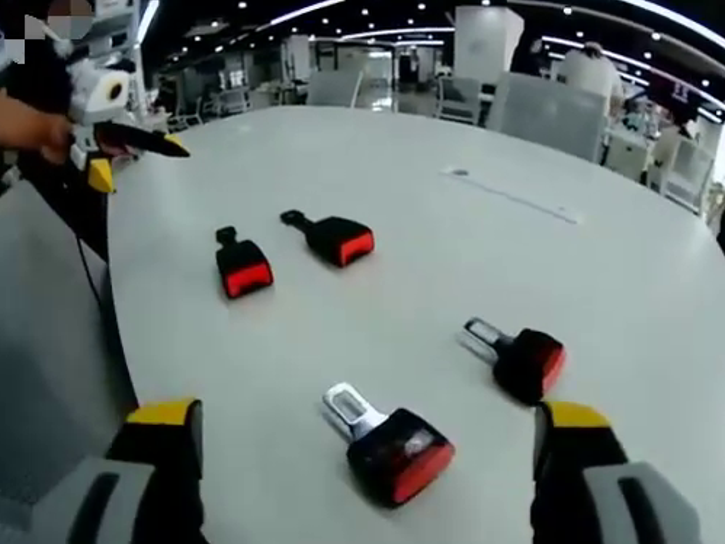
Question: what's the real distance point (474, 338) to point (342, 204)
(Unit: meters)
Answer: 0.28

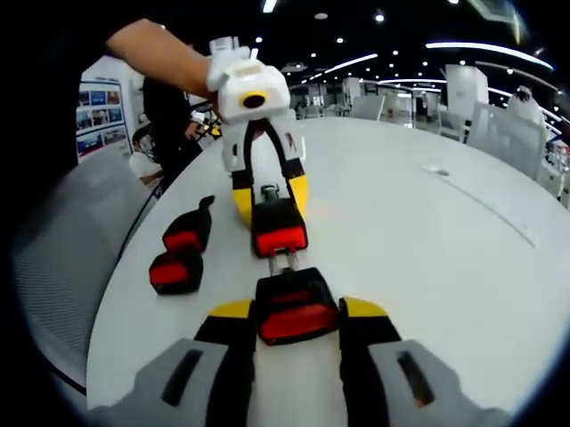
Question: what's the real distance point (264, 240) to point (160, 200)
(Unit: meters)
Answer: 0.35

